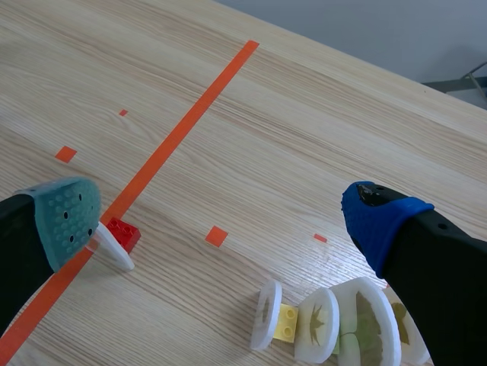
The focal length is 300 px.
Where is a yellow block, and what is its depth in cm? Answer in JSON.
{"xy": [284, 332], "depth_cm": 28.1}
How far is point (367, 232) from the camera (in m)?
0.100
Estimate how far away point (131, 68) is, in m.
0.448
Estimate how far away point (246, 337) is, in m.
0.295
